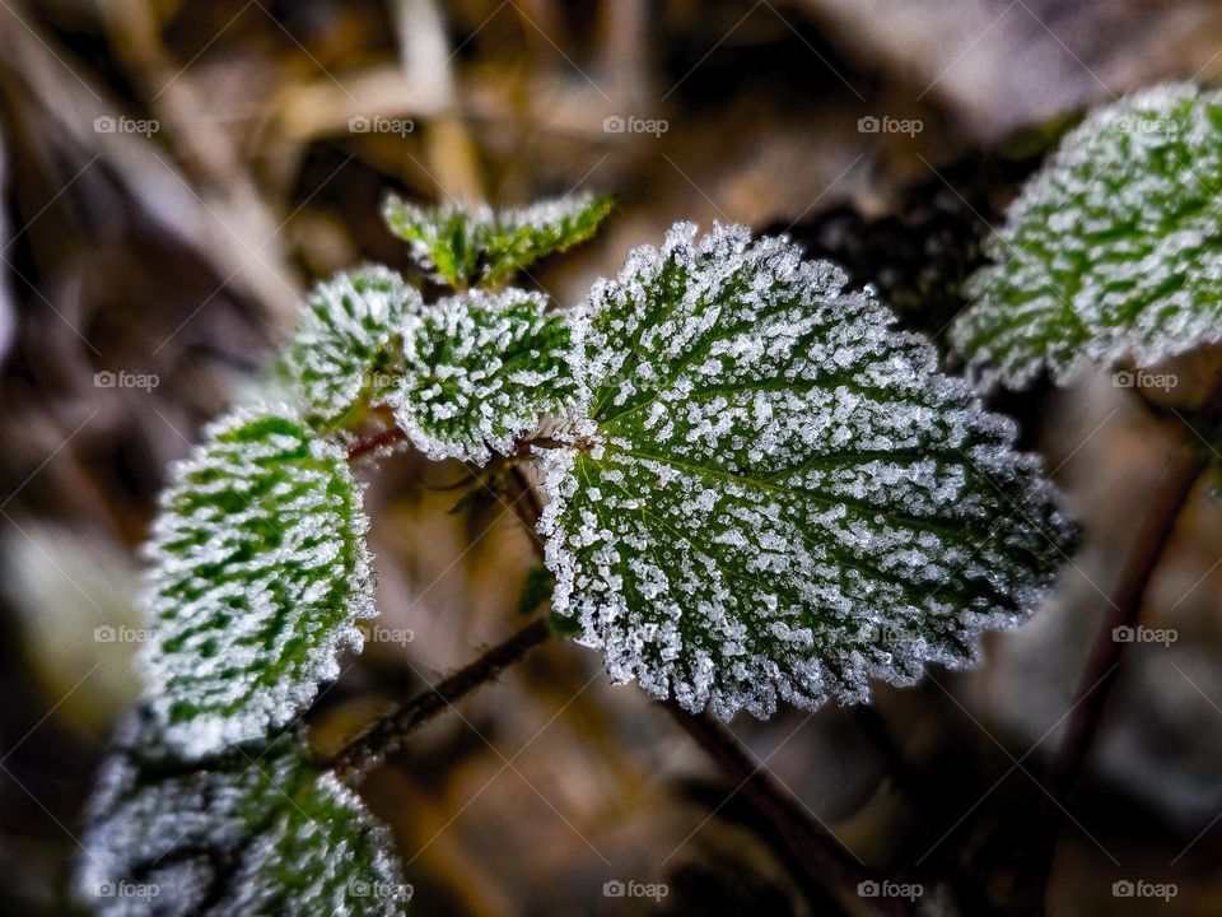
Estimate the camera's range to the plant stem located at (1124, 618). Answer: 8.0cm
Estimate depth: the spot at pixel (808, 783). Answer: 9.9cm
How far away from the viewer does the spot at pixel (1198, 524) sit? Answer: 9.0cm
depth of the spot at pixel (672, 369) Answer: 6.3cm
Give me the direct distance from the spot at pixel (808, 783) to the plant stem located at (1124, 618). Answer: 3.2cm
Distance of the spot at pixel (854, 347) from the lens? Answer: 6.2cm
